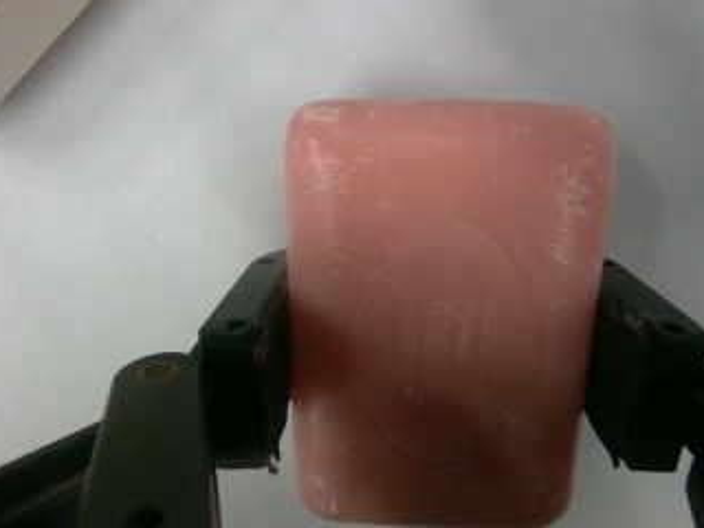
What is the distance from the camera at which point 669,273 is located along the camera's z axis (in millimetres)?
107

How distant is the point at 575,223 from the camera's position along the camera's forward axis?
6.5 centimetres

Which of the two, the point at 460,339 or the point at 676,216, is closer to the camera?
the point at 460,339

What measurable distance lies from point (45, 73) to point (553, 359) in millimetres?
121

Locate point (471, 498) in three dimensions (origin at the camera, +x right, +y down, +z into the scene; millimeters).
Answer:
(19, 38, 76)

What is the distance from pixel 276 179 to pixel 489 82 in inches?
2.04

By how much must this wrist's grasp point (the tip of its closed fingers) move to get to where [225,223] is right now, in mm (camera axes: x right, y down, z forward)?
(-46, -18, 4)

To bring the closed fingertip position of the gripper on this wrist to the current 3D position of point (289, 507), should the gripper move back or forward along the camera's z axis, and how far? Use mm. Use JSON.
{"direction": "forward", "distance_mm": 24}

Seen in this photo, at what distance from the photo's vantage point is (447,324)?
0.069 metres

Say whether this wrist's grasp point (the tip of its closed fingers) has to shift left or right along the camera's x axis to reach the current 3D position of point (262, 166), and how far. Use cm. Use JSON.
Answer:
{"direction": "left", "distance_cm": 3.6}

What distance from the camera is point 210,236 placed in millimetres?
116

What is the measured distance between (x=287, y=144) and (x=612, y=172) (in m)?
0.046

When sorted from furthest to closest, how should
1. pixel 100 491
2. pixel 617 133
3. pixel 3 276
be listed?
pixel 3 276
pixel 617 133
pixel 100 491

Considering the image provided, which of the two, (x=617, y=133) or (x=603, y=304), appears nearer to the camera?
(x=603, y=304)

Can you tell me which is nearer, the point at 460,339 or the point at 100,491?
the point at 100,491

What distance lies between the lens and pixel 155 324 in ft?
0.409

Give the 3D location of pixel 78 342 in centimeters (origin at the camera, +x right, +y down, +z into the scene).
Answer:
(-7.1, 2.0, 12.9)

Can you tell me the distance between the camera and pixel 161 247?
0.389 ft

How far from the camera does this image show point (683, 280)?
10.7 centimetres

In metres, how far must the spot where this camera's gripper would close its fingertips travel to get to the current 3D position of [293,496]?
0.069

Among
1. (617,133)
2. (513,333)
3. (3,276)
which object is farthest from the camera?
(3,276)

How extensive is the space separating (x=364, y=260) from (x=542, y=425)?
1.50 inches

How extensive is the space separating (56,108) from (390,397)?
0.329 ft

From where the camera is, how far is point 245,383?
6.8cm

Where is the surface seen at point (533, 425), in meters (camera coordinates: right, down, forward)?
(0.028, 0.025, 0.072)

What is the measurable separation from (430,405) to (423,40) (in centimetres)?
7.4

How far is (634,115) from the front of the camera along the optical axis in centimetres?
9.9
